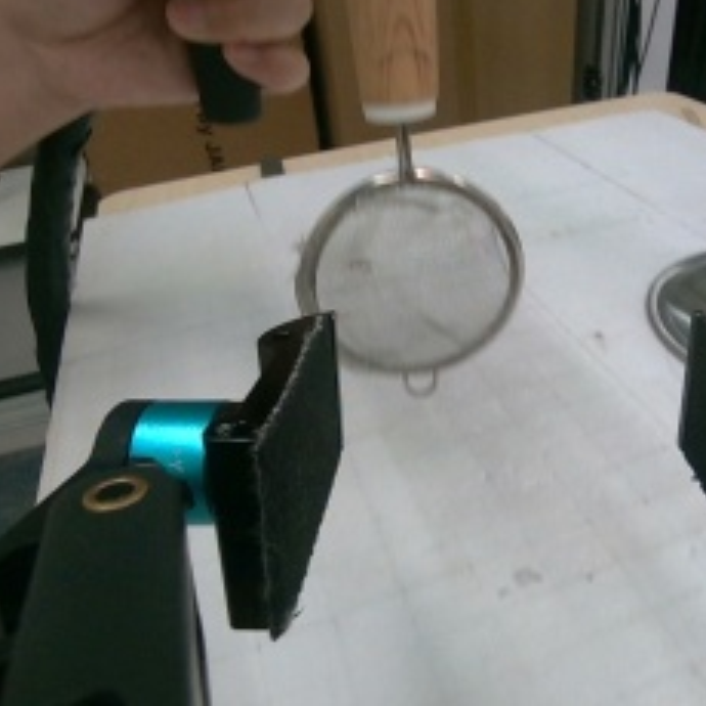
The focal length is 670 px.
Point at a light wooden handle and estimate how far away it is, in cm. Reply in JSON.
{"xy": [379, 7], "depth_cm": 16.1}
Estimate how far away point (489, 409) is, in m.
0.293
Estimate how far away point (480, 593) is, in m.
0.218
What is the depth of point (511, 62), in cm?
195.1
